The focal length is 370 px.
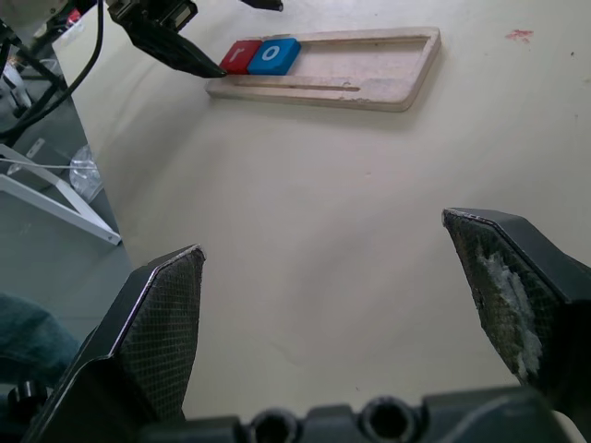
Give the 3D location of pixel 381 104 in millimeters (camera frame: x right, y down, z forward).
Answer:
(50, -64, 199)

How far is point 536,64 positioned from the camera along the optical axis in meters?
0.180

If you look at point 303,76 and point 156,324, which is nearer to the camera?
point 156,324

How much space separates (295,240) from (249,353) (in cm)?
5.8

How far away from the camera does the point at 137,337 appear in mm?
64

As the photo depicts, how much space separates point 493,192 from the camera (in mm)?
155

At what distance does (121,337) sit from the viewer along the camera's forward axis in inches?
2.42

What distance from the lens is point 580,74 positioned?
16.8cm

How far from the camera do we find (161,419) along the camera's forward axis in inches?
2.58

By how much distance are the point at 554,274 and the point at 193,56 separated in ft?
0.877

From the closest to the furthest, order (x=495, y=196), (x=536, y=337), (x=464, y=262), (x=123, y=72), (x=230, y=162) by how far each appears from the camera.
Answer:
1. (x=536, y=337)
2. (x=464, y=262)
3. (x=495, y=196)
4. (x=230, y=162)
5. (x=123, y=72)

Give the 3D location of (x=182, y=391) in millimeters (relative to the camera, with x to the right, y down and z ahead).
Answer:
(-22, 35, 74)

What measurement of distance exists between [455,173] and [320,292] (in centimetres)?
8.2

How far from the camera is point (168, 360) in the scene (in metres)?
0.072

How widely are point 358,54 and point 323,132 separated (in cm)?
6.2

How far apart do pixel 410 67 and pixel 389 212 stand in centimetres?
9.6

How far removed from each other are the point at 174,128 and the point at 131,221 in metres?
0.080

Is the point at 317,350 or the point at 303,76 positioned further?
the point at 303,76

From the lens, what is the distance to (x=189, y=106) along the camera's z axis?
28.5 centimetres

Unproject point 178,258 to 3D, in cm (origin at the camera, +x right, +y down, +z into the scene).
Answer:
(-2.6, 0.9, 8.6)

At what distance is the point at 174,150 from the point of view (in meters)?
0.265

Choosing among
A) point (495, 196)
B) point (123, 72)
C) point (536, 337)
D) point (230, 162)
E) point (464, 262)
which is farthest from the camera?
point (123, 72)
